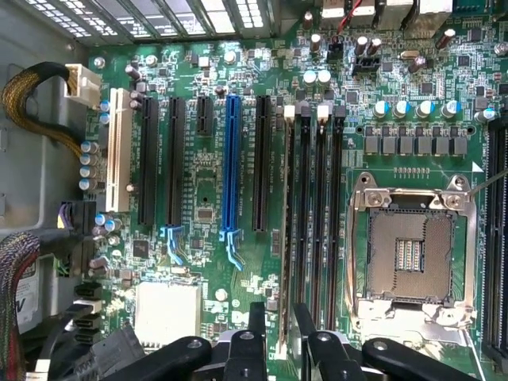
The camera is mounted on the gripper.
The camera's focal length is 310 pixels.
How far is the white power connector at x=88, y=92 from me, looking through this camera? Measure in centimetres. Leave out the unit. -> 22.0
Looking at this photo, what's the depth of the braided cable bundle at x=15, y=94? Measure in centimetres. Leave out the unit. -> 16.7
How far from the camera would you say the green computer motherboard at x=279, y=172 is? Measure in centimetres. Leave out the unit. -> 21.2
